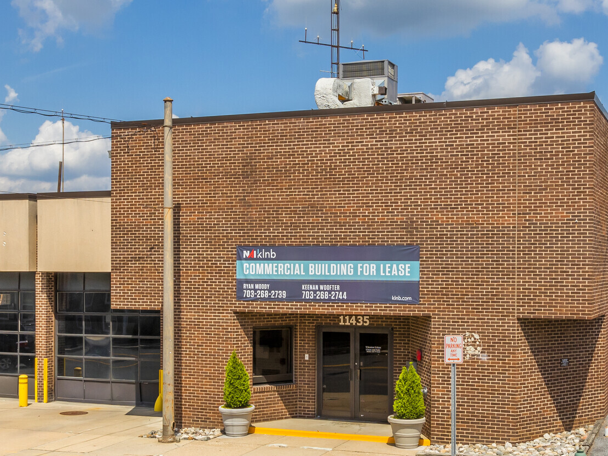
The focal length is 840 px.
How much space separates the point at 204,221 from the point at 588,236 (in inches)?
313

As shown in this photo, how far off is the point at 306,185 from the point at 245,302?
114 inches

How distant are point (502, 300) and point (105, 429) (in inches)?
372

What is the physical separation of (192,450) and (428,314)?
5.46m

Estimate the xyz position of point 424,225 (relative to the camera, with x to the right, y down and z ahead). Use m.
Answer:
(2.40, -0.05, 17.15)

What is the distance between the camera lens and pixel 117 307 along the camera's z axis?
1969 cm

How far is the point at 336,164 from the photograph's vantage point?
58.4 ft

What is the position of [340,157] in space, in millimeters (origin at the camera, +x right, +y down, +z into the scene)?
(742, -1468, 17768)

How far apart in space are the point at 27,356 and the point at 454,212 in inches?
555

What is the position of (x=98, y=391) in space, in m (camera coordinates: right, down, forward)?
(-5.86, 4.67, 23.57)

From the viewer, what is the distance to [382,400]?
64.0ft

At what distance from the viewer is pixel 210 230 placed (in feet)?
61.3

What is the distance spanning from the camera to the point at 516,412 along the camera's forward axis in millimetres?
16483

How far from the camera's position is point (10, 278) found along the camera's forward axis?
24.9 m

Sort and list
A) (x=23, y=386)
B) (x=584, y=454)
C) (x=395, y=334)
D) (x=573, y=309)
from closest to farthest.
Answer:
(x=584, y=454), (x=573, y=309), (x=395, y=334), (x=23, y=386)

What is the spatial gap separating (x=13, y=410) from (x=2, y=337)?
10.9ft

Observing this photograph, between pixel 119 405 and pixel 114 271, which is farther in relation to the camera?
pixel 119 405

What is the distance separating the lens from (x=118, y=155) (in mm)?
19478

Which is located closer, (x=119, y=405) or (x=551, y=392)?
(x=551, y=392)

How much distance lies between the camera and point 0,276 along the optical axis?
25.0m

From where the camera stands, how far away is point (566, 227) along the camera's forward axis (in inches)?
642

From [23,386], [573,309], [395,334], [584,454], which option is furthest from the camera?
[23,386]
